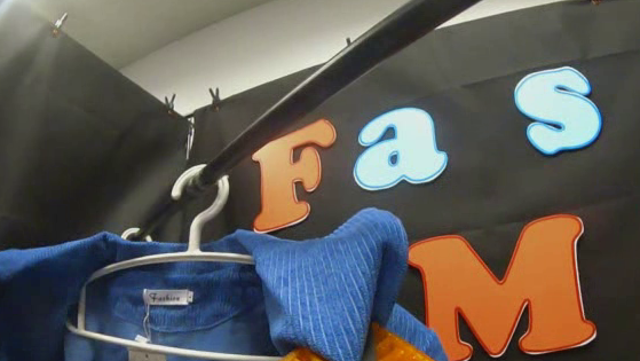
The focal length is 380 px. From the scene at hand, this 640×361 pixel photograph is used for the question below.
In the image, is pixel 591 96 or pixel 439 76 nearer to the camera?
pixel 591 96

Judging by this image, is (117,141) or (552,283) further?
(117,141)

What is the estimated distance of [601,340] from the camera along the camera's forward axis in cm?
48.5

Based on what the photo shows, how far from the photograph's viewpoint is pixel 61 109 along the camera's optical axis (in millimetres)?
880

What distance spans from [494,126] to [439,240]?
1.095 feet

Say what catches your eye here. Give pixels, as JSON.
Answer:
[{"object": "hanger", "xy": [199, 210]}, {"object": "jacket", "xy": [331, 284]}]

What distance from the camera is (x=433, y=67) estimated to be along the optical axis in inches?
37.74

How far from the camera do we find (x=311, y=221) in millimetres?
920

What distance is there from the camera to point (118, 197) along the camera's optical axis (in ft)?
3.217

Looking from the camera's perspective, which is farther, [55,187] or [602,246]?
[55,187]

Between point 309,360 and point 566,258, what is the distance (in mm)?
693

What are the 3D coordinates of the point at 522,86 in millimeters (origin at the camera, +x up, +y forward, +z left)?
(266, 795, -507)

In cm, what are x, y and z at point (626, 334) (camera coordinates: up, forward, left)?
(-35.0, 46.2, -58.1)

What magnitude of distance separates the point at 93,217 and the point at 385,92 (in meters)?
0.925

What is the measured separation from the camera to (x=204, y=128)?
129.5cm

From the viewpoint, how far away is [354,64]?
181mm

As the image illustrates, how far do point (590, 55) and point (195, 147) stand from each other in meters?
1.312

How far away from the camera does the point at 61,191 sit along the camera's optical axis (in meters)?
0.843
